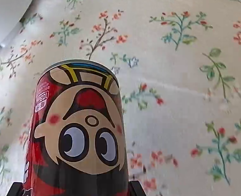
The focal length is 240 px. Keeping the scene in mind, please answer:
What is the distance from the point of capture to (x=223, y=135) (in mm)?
144

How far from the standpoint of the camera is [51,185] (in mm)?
75

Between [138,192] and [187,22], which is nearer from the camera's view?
[138,192]

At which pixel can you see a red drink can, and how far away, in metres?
(76, 144), 0.082 metres

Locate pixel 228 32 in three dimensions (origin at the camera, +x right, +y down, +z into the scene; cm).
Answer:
(8.8, -5.3, 17.1)

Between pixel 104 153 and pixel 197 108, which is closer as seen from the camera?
pixel 104 153

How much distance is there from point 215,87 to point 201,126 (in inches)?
1.19

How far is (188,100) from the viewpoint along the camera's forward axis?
0.164 metres

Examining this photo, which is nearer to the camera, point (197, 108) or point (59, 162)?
point (59, 162)

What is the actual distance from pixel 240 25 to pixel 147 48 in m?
0.083

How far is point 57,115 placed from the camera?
3.45 inches

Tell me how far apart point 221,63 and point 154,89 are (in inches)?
2.19

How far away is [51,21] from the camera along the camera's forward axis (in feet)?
0.857

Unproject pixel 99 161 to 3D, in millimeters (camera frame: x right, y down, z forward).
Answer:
(-7, 22, 81)

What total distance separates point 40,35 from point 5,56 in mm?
59

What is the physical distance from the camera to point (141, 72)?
0.188 metres

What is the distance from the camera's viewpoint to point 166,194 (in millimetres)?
143

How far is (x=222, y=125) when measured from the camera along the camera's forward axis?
0.482 ft
